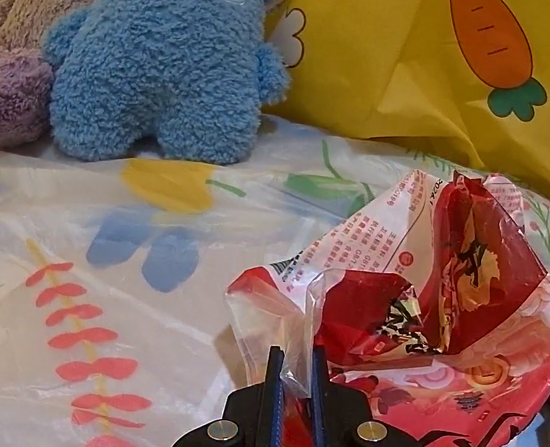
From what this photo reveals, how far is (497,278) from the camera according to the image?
98 mm

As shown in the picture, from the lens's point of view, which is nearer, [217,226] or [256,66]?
[217,226]

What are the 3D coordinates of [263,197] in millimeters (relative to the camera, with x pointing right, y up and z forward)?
(-7, 18, 252)

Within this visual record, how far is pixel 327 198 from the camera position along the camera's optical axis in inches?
10.43

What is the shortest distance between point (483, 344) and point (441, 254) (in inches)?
1.26

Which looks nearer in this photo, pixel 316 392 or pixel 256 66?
pixel 316 392

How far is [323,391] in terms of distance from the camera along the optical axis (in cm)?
8.5

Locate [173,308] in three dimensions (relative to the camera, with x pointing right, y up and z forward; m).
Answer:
(-0.050, -0.041, 0.178)

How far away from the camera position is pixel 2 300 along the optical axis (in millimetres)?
152

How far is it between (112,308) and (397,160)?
0.893 ft

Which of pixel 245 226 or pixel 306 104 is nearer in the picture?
pixel 245 226

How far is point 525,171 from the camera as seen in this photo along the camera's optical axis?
13.83 inches

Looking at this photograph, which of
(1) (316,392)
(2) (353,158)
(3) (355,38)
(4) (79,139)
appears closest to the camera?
(1) (316,392)

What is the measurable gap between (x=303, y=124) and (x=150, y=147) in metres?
0.145

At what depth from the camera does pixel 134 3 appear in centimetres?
22.6

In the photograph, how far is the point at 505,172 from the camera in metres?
0.367

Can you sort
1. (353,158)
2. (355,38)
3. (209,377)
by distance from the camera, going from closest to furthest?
1. (209,377)
2. (355,38)
3. (353,158)

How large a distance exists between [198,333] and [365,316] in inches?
3.55

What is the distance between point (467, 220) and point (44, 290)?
7.51 inches

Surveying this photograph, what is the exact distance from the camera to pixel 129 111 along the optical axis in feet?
0.824

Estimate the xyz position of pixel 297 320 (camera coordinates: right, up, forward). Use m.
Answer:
(0.006, -0.027, 0.104)

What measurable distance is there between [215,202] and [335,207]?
8.3 centimetres

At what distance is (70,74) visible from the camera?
0.229 meters
